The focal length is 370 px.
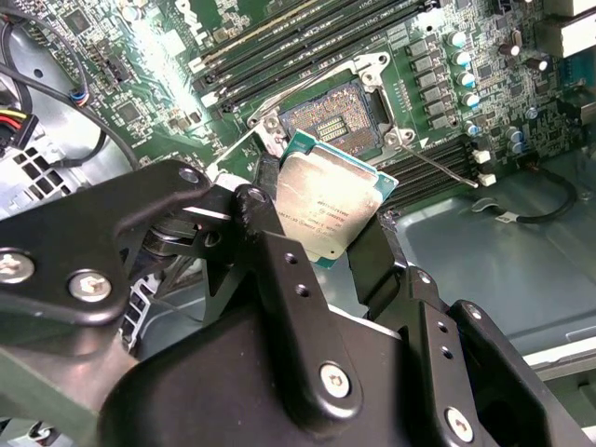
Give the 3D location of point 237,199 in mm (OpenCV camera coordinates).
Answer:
(-18, -7, 114)

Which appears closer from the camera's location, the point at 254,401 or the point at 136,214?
the point at 254,401

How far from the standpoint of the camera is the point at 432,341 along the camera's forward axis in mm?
87

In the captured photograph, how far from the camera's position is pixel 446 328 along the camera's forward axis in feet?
0.313

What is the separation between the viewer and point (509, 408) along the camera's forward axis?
8.7 cm

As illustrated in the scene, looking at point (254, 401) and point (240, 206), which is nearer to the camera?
point (254, 401)

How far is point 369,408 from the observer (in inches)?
2.72

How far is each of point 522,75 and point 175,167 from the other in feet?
0.791

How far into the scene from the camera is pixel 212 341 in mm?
67

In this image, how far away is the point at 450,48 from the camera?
23.0cm

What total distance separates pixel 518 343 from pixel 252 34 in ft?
0.745

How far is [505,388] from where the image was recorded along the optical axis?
0.090 meters

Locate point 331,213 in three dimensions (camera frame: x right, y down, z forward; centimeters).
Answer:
(1.4, -0.3, 14.9)

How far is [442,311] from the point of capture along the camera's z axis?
110 mm

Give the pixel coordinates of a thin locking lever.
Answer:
(448,172)

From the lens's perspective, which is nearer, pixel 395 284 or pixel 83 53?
pixel 395 284

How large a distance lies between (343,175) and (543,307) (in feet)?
0.451

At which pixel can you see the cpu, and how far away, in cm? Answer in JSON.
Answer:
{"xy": [327, 204], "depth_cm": 14.7}

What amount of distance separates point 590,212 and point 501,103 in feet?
0.291
